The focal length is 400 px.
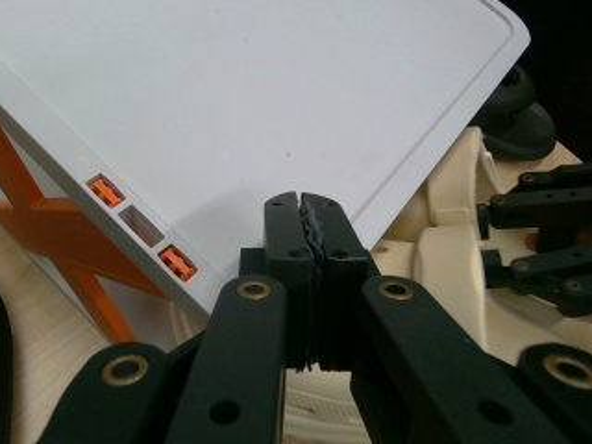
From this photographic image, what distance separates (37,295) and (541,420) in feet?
0.86

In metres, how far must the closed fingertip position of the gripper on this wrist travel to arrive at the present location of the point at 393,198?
0.04

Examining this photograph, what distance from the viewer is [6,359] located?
0.20 meters

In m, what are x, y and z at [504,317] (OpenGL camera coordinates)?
(0.163, -0.075, -0.332)

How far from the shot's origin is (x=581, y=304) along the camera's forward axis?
0.627 ft

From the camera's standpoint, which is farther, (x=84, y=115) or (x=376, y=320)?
(x=84, y=115)

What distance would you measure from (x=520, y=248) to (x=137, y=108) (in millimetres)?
351

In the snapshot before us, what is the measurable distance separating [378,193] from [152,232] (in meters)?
0.07

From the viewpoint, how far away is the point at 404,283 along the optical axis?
0.08 m

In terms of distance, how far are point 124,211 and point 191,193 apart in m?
0.02

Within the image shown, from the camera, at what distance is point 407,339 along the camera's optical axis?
0.06 m

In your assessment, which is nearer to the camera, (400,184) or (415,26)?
(400,184)

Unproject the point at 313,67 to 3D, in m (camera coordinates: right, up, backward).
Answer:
(0.006, 0.058, -0.153)

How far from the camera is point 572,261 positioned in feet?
0.65

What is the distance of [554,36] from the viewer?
22.27 inches

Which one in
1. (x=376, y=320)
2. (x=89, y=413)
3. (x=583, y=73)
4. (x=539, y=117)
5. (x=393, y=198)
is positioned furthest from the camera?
(x=583, y=73)

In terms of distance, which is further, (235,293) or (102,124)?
(102,124)

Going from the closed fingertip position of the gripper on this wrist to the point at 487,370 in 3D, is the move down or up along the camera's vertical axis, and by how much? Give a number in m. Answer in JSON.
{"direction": "down", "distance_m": 0.018}

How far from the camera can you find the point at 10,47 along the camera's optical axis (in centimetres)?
10.9

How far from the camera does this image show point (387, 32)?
18.1cm

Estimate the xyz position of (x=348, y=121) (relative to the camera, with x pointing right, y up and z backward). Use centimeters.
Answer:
(1.9, 3.6, -14.7)

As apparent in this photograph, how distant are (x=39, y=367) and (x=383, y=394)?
8.71 inches

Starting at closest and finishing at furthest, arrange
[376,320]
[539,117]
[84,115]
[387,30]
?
[376,320], [84,115], [387,30], [539,117]

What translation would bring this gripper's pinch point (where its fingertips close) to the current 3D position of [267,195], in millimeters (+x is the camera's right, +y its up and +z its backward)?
(-8, 10, -9)

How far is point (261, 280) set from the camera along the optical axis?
75mm

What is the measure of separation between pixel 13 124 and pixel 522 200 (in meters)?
0.24

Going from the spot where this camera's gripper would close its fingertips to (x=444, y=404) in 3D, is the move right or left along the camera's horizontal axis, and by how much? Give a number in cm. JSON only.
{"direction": "right", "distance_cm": 1.9}
